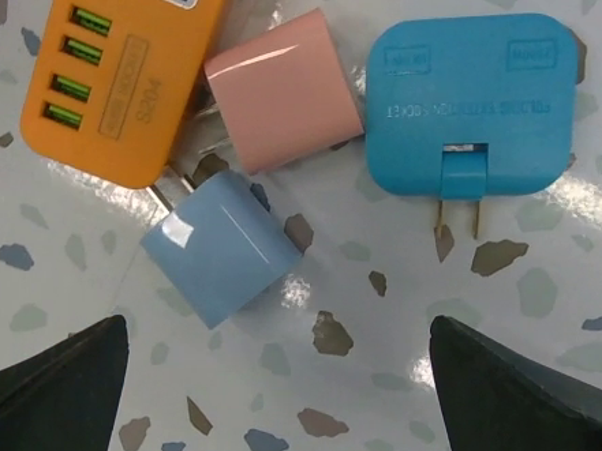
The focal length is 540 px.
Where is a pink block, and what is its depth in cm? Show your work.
Pixel: (279, 86)
Opposite edges: (261, 35), (307, 155)
Size in pixels = sqrt((307 - 261)**2 + (155 - 35)**2) = 129 px
Real size ~ 4.1 cm
Distance from the camera = focal length * real size / size in pixels = 540 * 4.1 / 129 = 17.2 cm
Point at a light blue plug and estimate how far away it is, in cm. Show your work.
Pixel: (221, 248)
Opposite edges: (183, 200), (257, 295)
Size in pixels = sqrt((257 - 183)**2 + (295 - 200)**2) = 120 px
Real size ~ 4.1 cm
Distance from the camera = focal length * real size / size in pixels = 540 * 4.1 / 120 = 18.4 cm
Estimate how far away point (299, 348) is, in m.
0.216
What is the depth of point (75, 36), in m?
0.168
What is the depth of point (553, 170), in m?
0.171
